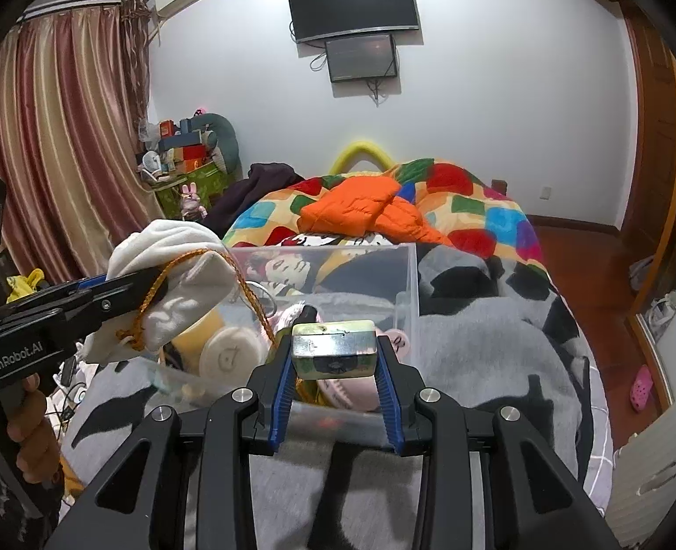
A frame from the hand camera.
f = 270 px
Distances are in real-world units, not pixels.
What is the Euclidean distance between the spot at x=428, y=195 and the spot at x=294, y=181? about 21.4in
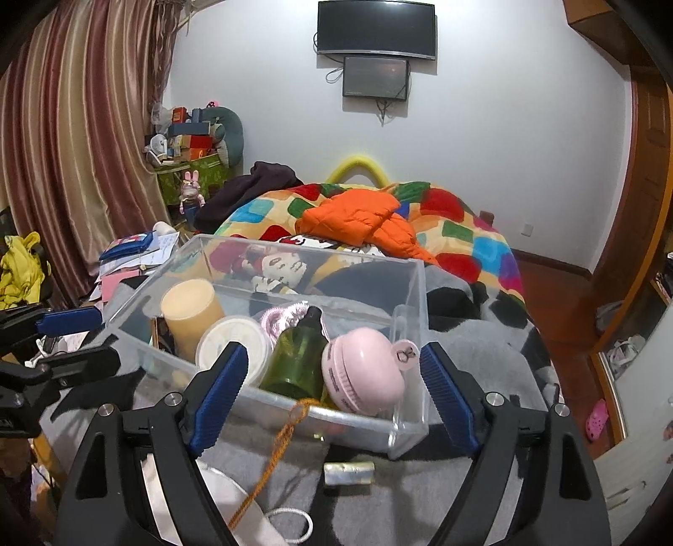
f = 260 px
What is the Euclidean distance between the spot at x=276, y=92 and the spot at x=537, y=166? about 74.3in
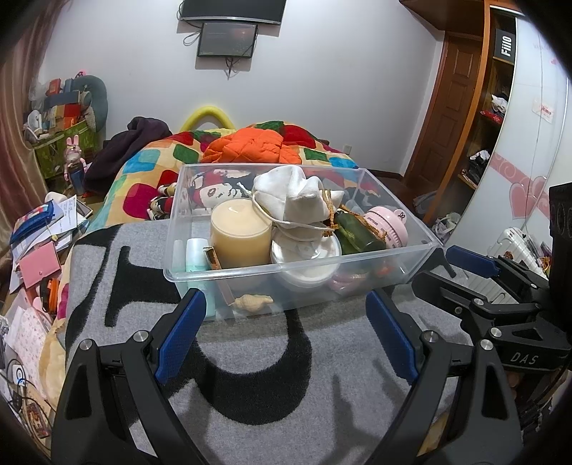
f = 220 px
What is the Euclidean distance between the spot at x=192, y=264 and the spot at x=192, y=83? about 66.3in
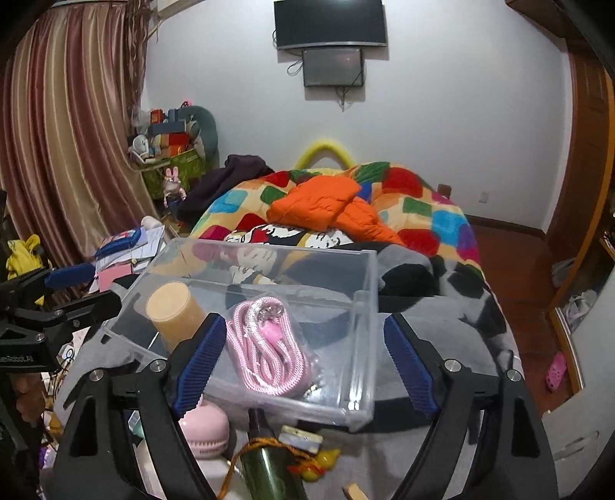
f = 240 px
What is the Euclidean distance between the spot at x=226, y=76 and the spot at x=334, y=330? about 76.7in
